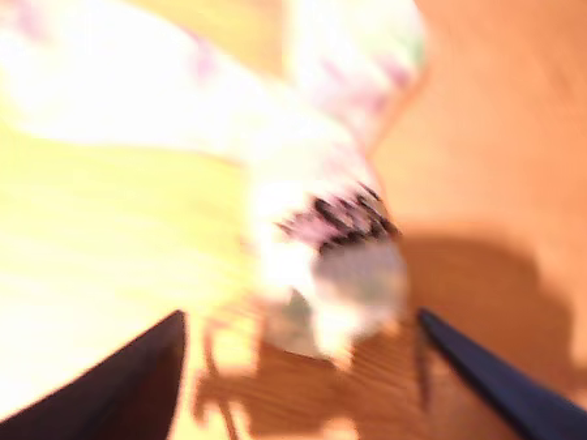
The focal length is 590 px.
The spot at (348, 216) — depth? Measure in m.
0.241 m
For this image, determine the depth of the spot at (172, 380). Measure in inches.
4.6 in
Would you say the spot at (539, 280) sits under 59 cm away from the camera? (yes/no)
yes
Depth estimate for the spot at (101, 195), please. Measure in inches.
10.8 in
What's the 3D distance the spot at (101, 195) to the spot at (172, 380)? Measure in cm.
17.7 cm
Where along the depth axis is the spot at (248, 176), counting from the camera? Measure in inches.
11.3 in
